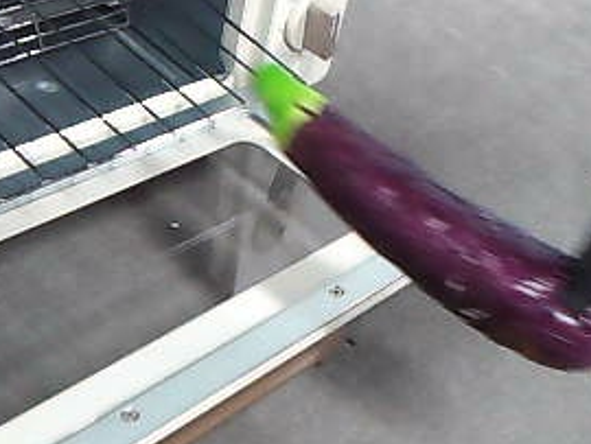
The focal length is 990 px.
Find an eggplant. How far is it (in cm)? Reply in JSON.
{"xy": [476, 263], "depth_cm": 36.7}
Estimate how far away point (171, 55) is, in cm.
59.5
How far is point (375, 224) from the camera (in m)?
0.382
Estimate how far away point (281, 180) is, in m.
0.584
